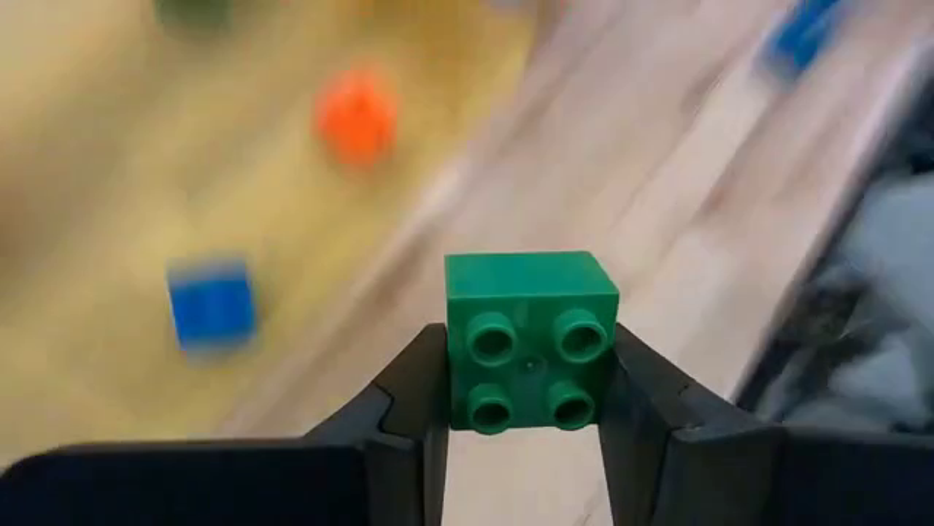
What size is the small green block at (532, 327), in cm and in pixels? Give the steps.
Physical size ≈ 3.5 cm
Endpoints: (531, 253), (535, 425)
Size in pixels = sqrt((535 - 531)^2 + (425 - 253)^2) = 172 px
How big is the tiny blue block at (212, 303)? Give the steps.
Physical size ≈ 3.5 cm
Endpoints: (205, 266), (220, 345)
Size in pixels = sqrt((220 - 205)^2 + (345 - 266)^2) = 80 px
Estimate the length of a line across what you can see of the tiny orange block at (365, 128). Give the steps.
Physical size ≈ 4.6 cm
Endpoints: (334, 84), (384, 155)
Size in pixels = sqrt((384 - 334)^2 + (155 - 84)^2) = 87 px
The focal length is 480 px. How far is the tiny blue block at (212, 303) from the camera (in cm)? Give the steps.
Distance = focal length * physical size / size in pixels = 480 * 3.5 / 80 = 21.0 cm
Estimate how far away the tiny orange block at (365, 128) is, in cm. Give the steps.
Distance = focal length * physical size / size in pixels = 480 * 4.6 / 87 = 25.4 cm
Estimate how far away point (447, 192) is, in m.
0.262
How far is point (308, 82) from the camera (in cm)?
24.5
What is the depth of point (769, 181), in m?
0.328
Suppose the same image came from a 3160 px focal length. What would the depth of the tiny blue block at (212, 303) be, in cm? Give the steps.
Distance = focal length * physical size / size in pixels = 3160 * 3.5 / 80 = 138.2 cm
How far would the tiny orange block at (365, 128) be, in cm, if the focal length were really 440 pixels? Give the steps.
Distance = focal length * physical size / size in pixels = 440 * 4.6 / 87 = 23.3 cm
